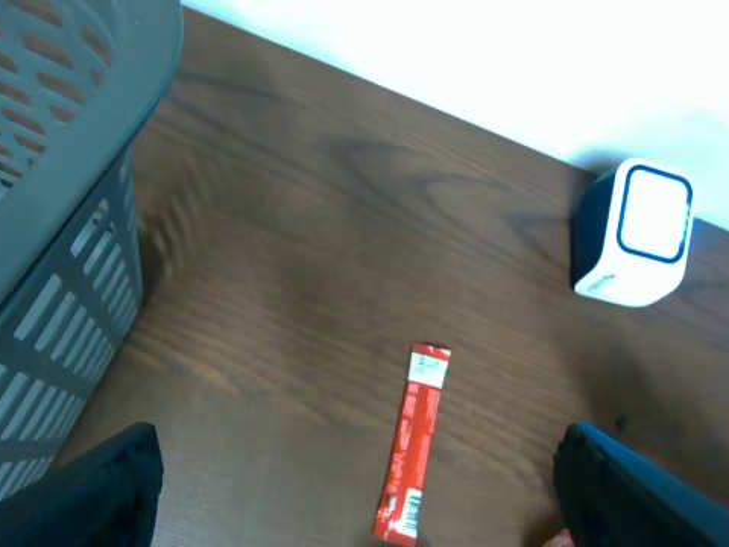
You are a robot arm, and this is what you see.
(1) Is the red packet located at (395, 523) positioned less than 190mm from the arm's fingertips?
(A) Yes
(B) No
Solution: B
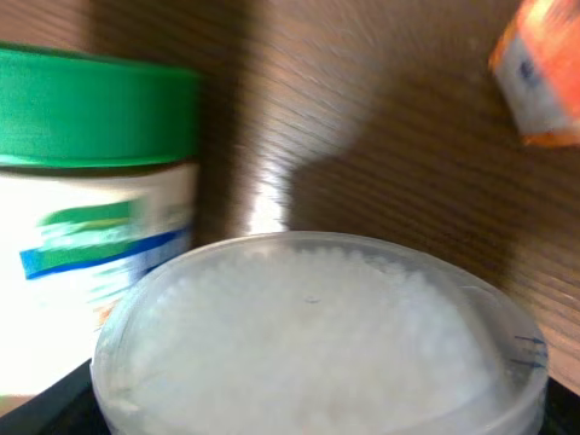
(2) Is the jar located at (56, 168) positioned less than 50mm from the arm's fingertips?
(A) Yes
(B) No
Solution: B
